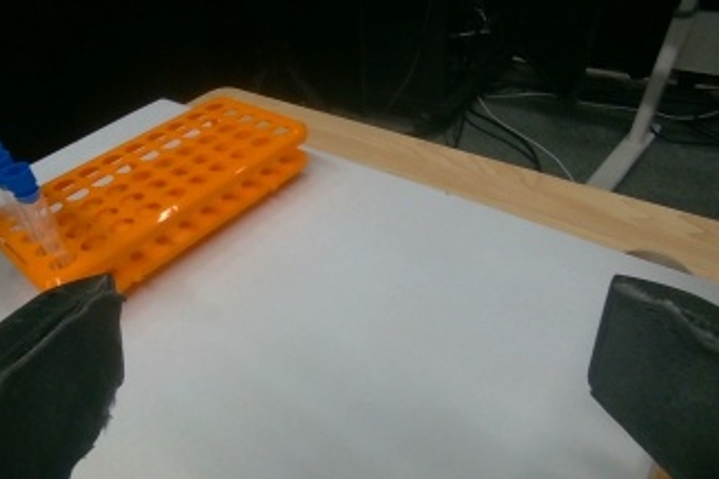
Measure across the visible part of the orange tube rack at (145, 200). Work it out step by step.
Real size ≈ 23.9 cm
Edges: (22, 269), (303, 127)
Size in the image = sqrt((303 - 22)^2 + (269 - 127)^2) = 315 px
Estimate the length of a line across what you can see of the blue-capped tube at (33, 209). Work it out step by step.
Real size ≈ 6.8 cm
Edges: (11, 165), (62, 267)
Size in the image = sqrt((62 - 11)^2 + (267 - 165)^2) = 114 px
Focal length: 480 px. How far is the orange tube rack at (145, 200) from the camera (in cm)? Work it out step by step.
Depth = focal length * real size / size in the image = 480 * 23.9 / 315 = 36.4 cm
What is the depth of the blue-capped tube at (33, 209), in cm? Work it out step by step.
Depth = focal length * real size / size in the image = 480 * 6.8 / 114 = 28.6 cm
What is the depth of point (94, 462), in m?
0.258
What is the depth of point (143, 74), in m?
1.274
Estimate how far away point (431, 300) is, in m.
0.314
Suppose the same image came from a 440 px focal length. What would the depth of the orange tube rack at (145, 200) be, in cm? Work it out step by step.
Depth = focal length * real size / size in the image = 440 * 23.9 / 315 = 33.4 cm
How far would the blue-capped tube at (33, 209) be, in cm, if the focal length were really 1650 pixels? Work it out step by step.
Depth = focal length * real size / size in the image = 1650 * 6.8 / 114 = 98.4 cm
